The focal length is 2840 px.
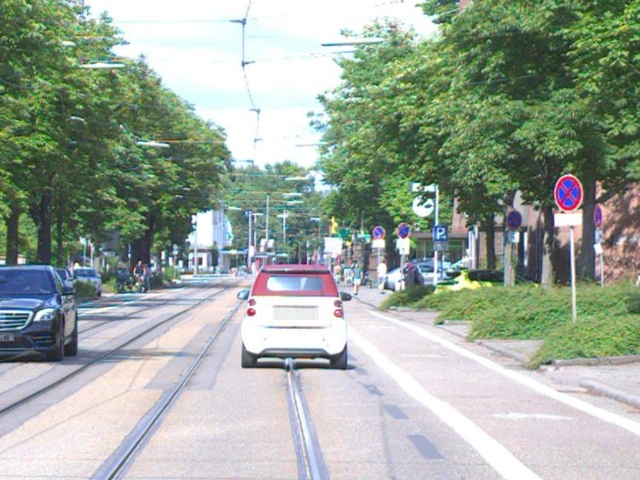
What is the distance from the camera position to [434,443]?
24.2 metres

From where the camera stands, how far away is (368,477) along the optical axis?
2007cm

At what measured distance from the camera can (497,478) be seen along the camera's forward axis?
799 inches

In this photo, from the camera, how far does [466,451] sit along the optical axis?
23.3 meters

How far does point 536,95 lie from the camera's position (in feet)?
239

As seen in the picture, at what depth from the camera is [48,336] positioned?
1743 inches

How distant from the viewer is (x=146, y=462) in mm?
21645
